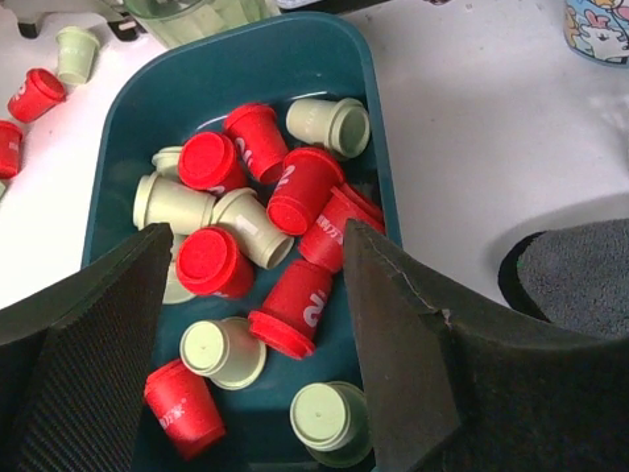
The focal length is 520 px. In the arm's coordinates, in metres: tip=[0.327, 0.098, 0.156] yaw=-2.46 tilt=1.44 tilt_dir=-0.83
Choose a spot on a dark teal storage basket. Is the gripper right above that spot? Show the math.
Dark teal storage basket: at (277, 59)
Spot straight below the gripper: (363, 345)
Error right in the image: about -0.025 m
Error up in the image: about 0.166 m
Image right, in the arm's axes = (cos(yaw), sin(yaw)) = (cos(-2.46), sin(-2.46)) = (-0.777, -0.630)
Image up, in the arm's axes = (-sin(yaw), cos(yaw)) = (0.630, -0.777)
Move = error right * image right + error up * image up = -0.025 * (-0.777, -0.630) + 0.166 * (0.630, -0.777) = (0.124, -0.113) m
Target = tip + move = (0.327, 0.098) + (0.124, -0.113) = (0.451, -0.015) m
Length of the move = sqrt(0.124^2 + (-0.113)^2) = 0.168 m
Lined up (within 0.02 m)? 0.168 >= 0.02, so no
